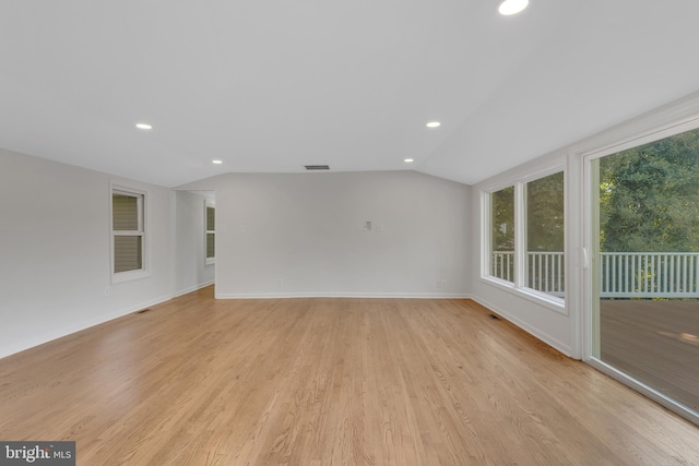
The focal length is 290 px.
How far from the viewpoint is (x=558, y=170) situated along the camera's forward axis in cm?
325

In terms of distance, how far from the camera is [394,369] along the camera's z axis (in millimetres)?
2613

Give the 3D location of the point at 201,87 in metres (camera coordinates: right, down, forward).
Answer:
(-1.16, -1.14, 2.25)

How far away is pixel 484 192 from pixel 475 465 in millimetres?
4468

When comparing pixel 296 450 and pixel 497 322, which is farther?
pixel 497 322

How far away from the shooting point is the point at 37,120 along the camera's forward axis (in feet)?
8.50

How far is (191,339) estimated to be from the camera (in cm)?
338

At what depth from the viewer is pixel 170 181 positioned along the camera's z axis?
204 inches

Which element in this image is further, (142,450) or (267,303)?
(267,303)

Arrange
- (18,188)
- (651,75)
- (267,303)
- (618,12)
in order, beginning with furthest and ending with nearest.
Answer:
(267,303), (18,188), (651,75), (618,12)

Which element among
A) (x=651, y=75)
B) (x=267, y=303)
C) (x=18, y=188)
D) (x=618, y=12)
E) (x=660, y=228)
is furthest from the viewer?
(x=267, y=303)

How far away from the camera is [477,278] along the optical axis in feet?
17.1

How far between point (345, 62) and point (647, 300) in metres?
3.42

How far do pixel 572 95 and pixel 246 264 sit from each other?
5265 mm

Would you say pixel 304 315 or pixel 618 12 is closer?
pixel 618 12

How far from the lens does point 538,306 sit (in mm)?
3393

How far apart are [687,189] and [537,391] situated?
181 cm

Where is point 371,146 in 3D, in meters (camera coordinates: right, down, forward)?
(0.31, -1.19, 3.95)

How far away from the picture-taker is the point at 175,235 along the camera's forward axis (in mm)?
5609

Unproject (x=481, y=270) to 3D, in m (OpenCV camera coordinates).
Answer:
(2.35, 0.66, 5.12)

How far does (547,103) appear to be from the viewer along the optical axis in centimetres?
230

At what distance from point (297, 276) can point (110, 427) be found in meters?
3.81

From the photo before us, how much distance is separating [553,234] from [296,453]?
3.56 metres
